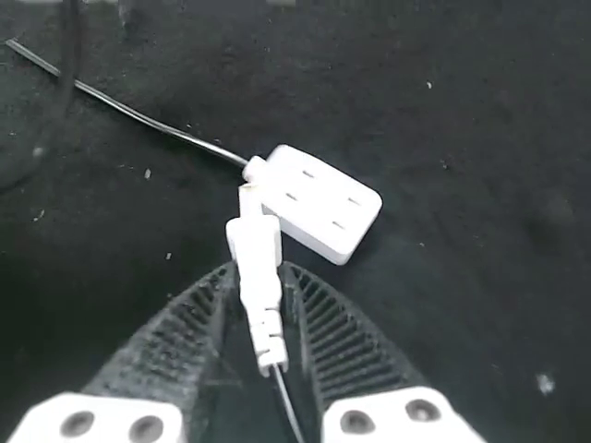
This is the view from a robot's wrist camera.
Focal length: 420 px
> How far is the plug @ <251, 242> to the outlet block @ <319, 202>?
(a) 0.021 metres (b) 0.044 metres
(b) 0.044 metres
> How far is point <584, 136> to point <462, 161>?
(a) 0.103 metres (b) 0.063 metres
(b) 0.063 metres
> How far is point <529, 383> to point <137, 364>?
(a) 0.149 metres (b) 0.094 metres
(a) 0.149 metres
> How far is point <388, 192> to point <259, 165>?
(a) 0.031 metres (b) 0.058 metres (c) 0.110 metres
(b) 0.058 metres
> Could you estimate how far the plug @ <251, 242> is from the camera?
(a) 0.197 metres (b) 0.126 metres
(b) 0.126 metres
> How far is point <529, 383> from me, looking through this camera?
(a) 0.432 metres (b) 0.265 metres (c) 0.162 metres
(c) 0.162 metres
> Camera-to-outlet block @ <319, 202> range?
(a) 0.106 metres (b) 0.069 metres (c) 0.161 metres (d) 0.245 metres
(c) 0.161 metres
